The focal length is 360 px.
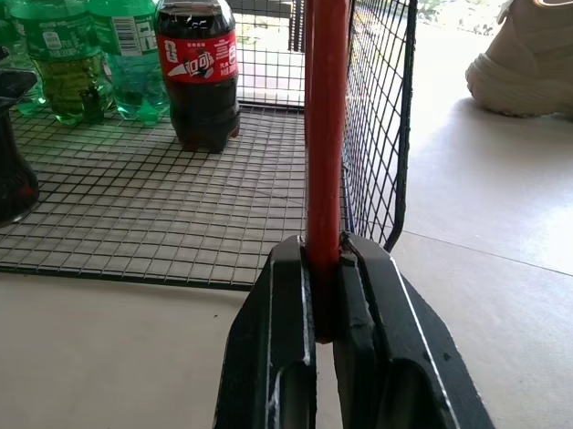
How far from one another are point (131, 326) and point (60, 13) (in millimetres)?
260

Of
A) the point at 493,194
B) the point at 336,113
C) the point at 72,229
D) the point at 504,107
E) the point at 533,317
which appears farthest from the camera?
the point at 504,107

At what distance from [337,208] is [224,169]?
0.767 feet

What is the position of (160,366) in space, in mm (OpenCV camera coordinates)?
(-59, 71, 166)

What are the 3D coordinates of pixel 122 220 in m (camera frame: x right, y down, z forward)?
(-0.112, 0.004, 0.242)

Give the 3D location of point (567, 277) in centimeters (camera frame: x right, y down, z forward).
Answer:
(17.5, 3.9, 22.4)

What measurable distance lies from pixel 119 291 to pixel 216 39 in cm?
18.2

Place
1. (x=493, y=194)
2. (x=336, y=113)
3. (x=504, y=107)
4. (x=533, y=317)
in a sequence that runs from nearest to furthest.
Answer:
(x=336, y=113)
(x=533, y=317)
(x=493, y=194)
(x=504, y=107)

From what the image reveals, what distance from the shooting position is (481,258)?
0.767 feet

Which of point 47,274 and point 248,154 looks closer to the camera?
point 47,274

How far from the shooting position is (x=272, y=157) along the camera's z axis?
31.8 centimetres

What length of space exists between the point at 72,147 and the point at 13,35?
0.11m

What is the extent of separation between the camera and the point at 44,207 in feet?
0.82

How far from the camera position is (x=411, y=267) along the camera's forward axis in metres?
0.22

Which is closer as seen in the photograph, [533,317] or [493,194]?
[533,317]

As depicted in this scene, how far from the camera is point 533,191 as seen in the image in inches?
11.69

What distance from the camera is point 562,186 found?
30.6 centimetres

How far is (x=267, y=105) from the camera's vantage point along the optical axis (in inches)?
15.56

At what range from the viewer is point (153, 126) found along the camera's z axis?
0.35 m

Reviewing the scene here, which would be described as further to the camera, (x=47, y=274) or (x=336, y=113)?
(x=47, y=274)

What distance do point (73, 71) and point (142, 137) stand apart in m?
0.08

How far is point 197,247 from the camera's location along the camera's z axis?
0.23m

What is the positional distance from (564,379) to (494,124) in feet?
1.01
